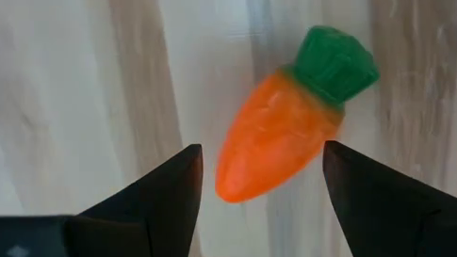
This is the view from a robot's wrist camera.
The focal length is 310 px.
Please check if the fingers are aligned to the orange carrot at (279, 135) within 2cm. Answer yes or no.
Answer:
Yes.
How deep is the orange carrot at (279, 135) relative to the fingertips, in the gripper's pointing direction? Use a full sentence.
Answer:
Along the gripper's pointing direction, the orange carrot at (279, 135) lies ahead of the fingertips by 1.1cm.
